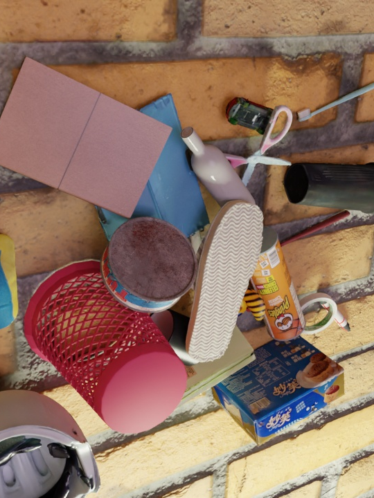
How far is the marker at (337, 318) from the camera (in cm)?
131.2
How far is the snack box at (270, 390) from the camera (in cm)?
119.4
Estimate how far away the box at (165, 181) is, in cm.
93.6
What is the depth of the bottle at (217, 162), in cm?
97.5
